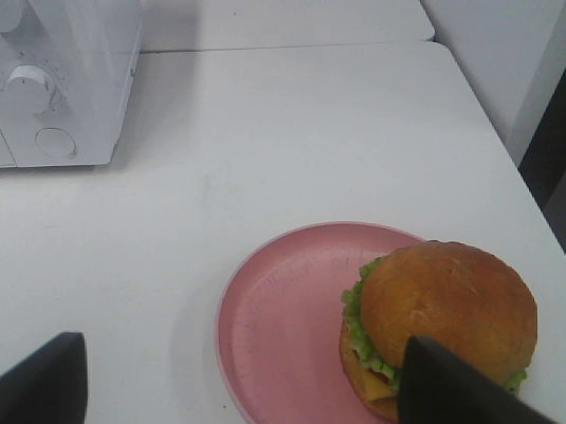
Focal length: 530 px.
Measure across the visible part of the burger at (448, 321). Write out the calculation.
Actual size ≈ 11.7 cm
Edge pixels: (340, 347), (534, 301)
Size in pixels = √((534 - 340)² + (347 - 301)²) = 199 px
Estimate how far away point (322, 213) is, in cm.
49.0
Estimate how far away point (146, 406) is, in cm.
37.8
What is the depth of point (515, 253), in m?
0.447
